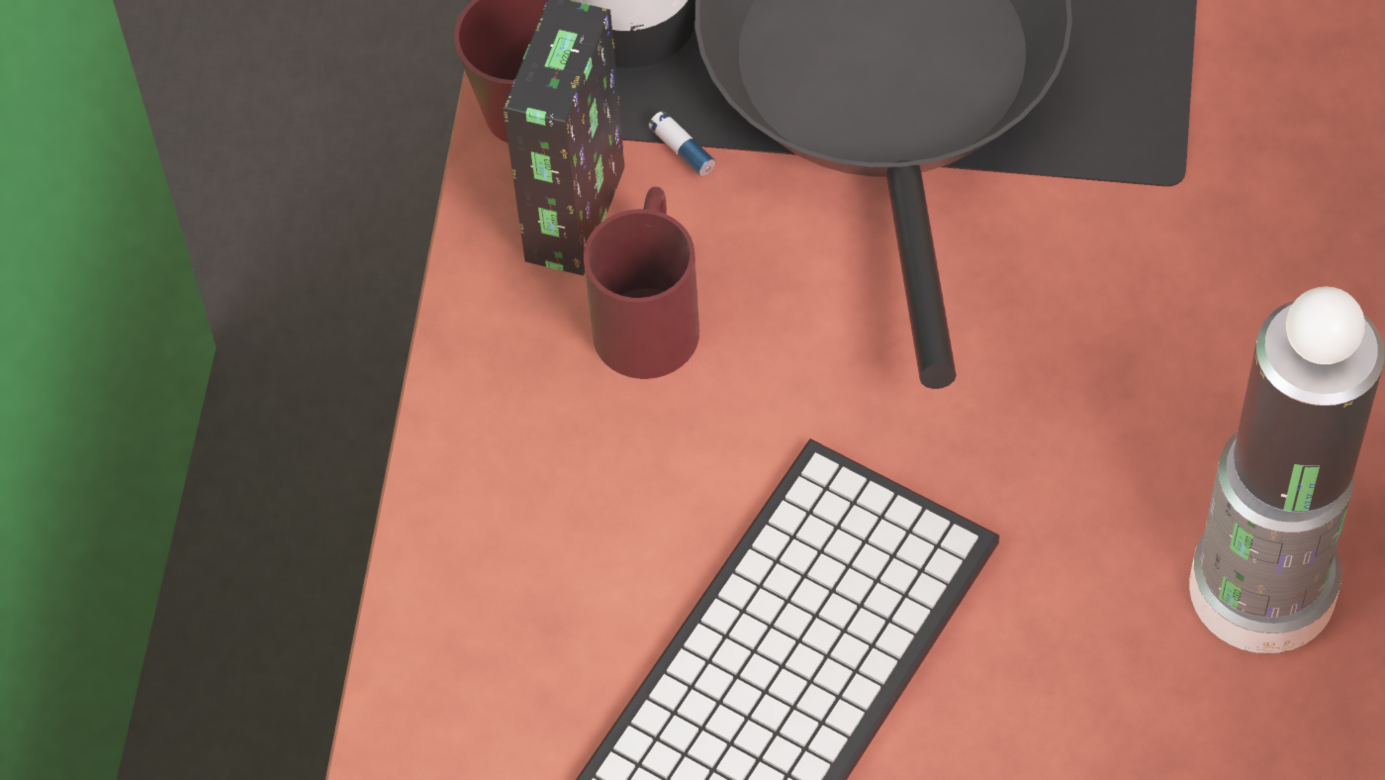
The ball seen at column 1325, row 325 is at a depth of 1.69 m.
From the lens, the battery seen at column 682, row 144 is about 2.12 m away.
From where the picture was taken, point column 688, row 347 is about 2.04 m away.
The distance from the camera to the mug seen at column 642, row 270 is 2.06 m.
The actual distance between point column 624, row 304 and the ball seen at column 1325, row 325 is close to 0.46 m.
